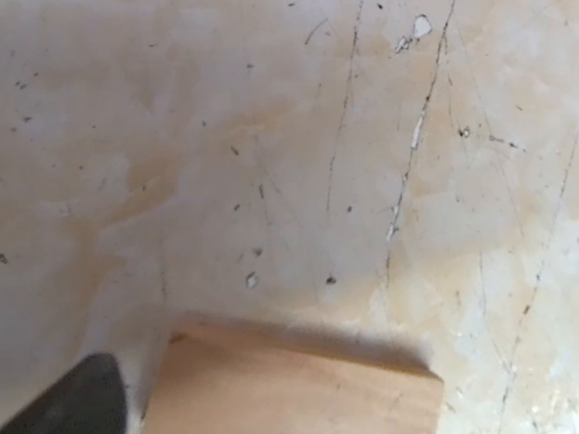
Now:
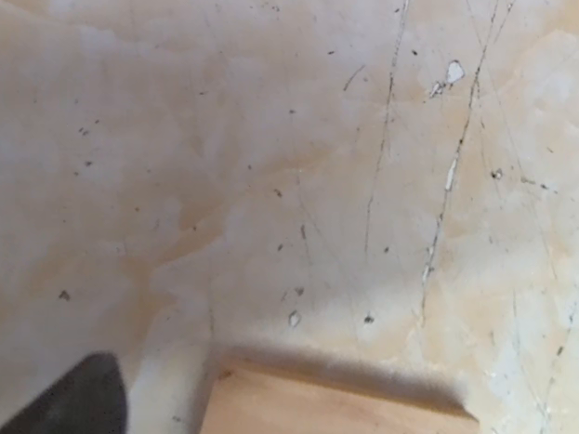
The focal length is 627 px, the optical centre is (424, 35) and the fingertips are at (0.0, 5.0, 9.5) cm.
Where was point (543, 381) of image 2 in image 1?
[509, 340]
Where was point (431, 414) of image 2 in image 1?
[395, 376]
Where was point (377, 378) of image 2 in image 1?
[339, 340]
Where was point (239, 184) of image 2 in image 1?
[192, 142]
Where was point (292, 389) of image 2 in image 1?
[249, 353]
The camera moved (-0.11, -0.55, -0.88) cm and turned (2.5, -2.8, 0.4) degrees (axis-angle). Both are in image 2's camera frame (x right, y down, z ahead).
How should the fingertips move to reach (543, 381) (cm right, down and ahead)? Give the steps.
Match in image 1: (509, 340)
Lens distortion: small
Without the rotation = (509, 340) rotated by (-2.5, 2.8, -0.4) degrees = (545, 377)
Parallax in y = 377 - 381 = -4 px, too small to triangulate
Depth by eye ≈ 20.0 cm
Right of the camera ≈ 3.8 cm
Down from the camera ≈ 10.3 cm
Offset = (right, down, depth) - fingertips = (3.8, 10.3, 20.0) - (0.0, 5.0, 9.5) = (3.8, 5.3, 10.5) cm
If I closed now, would that point be between the fingertips? no
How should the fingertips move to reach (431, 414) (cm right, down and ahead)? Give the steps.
Match in image 1: (395, 376)
Lens distortion: small
Without the rotation = (395, 376) rotated by (-2.5, 2.8, -0.4) degrees = (428, 412)
Parallax in x = 428 - 431 = -3 px, too small to triangulate
Depth by eye ≈ 17.7 cm
Right of the camera ≈ 0.2 cm
Down from the camera ≈ 10.0 cm
Offset = (right, down, depth) - fingertips = (0.2, 10.0, 17.7) - (0.0, 5.0, 9.5) = (0.2, 5.0, 8.2) cm
If I closed now, would that point be between the fingertips? no
